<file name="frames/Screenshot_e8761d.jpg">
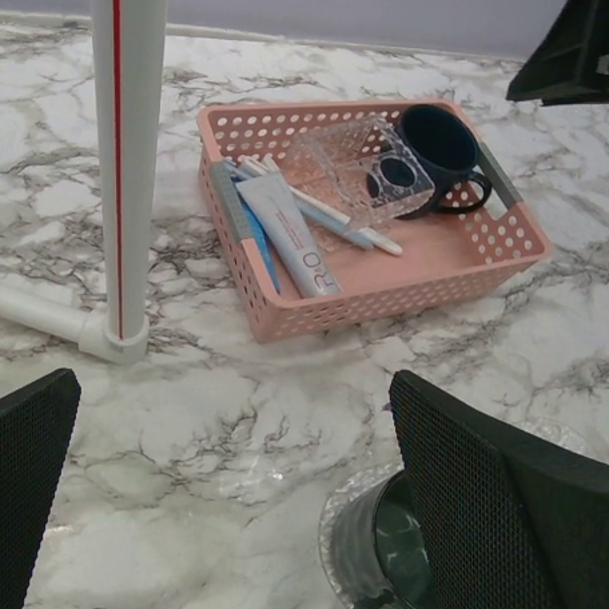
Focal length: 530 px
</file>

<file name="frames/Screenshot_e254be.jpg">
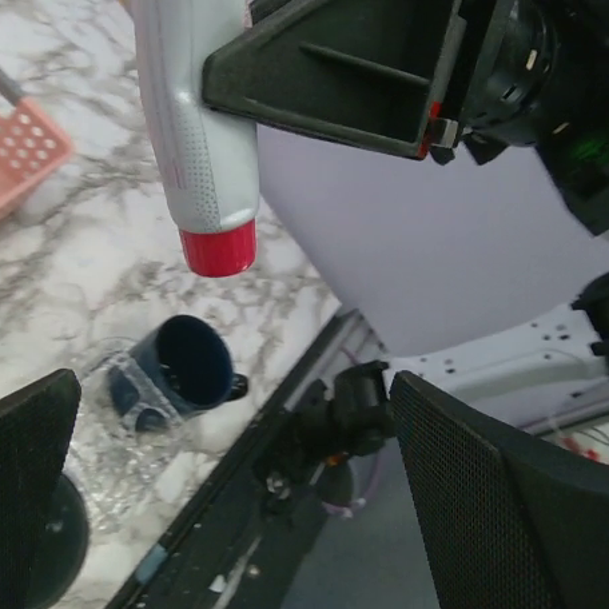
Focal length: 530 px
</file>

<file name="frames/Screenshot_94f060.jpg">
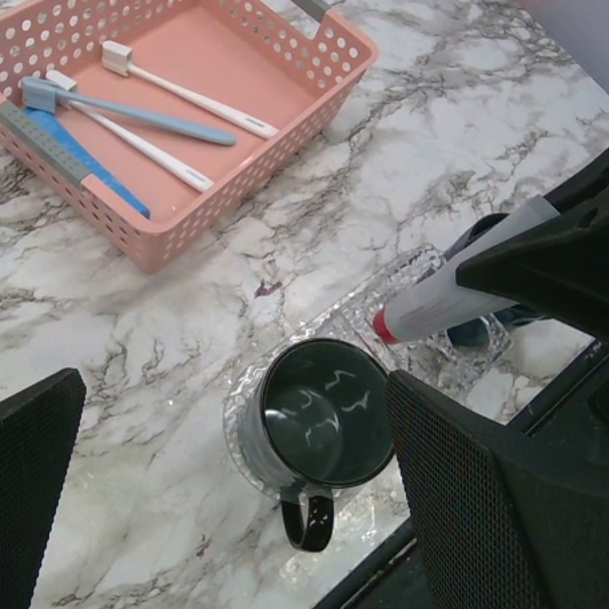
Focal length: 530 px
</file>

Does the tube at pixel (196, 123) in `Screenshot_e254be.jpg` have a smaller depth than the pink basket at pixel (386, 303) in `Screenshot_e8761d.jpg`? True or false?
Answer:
true
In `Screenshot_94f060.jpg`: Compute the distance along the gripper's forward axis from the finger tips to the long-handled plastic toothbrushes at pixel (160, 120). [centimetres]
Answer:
34.5 centimeters
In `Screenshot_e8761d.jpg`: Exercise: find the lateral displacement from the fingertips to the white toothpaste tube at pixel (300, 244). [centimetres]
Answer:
right 4.6 centimeters
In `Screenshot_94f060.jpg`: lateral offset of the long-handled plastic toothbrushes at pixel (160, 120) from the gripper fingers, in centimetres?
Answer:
left 7.7 centimeters
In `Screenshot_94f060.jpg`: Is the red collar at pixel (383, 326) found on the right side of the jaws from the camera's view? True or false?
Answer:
true
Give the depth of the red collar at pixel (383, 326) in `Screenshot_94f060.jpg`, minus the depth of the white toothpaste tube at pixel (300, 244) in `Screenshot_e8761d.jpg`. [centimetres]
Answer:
-12.6 centimeters
